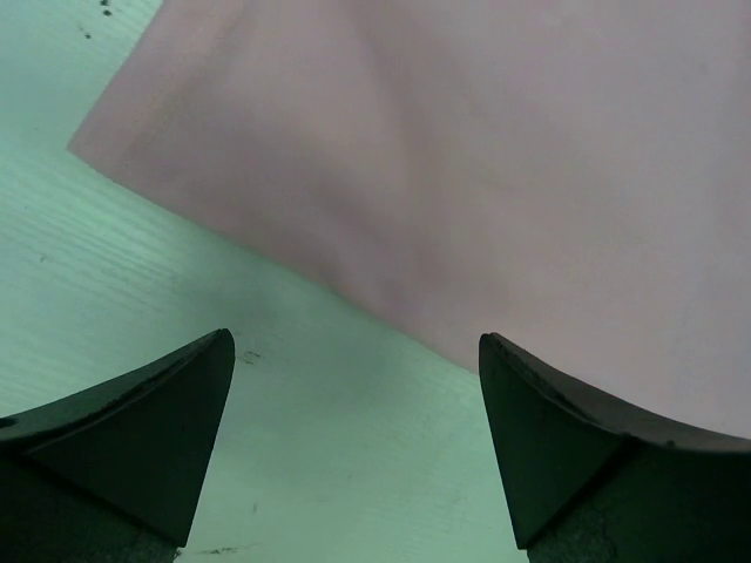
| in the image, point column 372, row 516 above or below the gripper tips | below |
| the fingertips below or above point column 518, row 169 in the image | below |
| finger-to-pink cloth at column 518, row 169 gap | 10.8 centimetres |
